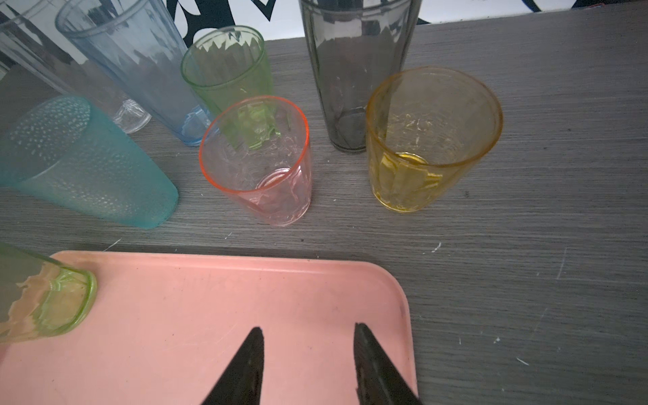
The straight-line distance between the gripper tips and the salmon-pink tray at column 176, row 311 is 17.7 cm.
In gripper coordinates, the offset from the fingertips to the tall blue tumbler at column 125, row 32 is 14.4 cm to the left, 12.1 cm up and 15.8 cm forward.
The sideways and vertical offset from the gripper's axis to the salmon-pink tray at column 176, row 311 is 12.3 cm to the left and 9.2 cm down.
